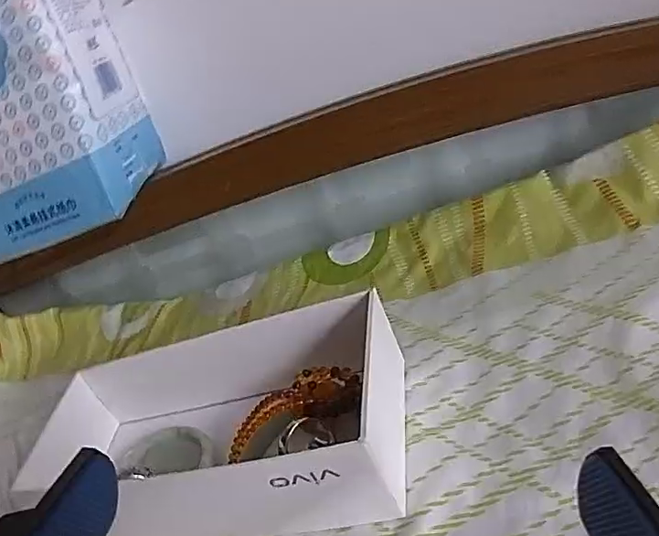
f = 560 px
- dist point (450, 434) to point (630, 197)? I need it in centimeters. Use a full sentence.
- The segment joining point (450, 434) and point (630, 197) has a length of 18.7 cm.
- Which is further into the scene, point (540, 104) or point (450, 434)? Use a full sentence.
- Between point (540, 104) and point (450, 434), the more distant from the lens is point (540, 104).
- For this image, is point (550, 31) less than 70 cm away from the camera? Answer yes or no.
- yes
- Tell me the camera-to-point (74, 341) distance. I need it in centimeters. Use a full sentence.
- From the viewpoint of this photo, point (74, 341) is 44.2 cm away.
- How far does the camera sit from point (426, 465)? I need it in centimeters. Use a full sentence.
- Relative to the camera, point (426, 465) sits at a depth of 21.5 cm.
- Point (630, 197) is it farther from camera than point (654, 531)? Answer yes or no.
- yes
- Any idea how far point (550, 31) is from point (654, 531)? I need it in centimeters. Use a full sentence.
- The segment joining point (550, 31) and point (654, 531) has a length of 33.8 cm.
